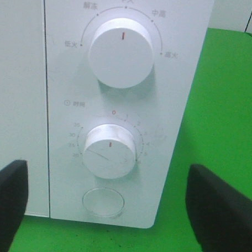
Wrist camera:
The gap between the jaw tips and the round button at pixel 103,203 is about 13 cm.
